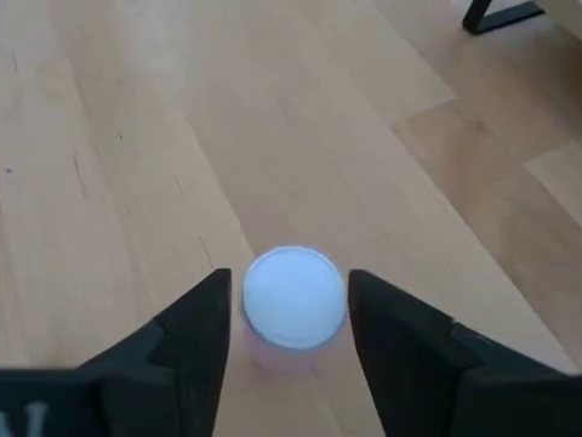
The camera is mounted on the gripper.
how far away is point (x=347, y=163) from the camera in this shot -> Approximately 196 mm.
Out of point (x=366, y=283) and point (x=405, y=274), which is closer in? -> Point (x=366, y=283).
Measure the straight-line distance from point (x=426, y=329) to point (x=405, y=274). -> Approximately 100 mm.
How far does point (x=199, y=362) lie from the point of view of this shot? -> Approximately 66 mm.
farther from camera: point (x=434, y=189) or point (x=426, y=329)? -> Point (x=434, y=189).
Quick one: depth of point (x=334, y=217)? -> Approximately 181 mm.
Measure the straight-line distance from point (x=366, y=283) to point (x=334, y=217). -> Approximately 82 mm.
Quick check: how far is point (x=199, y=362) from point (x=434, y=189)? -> Approximately 156 mm.
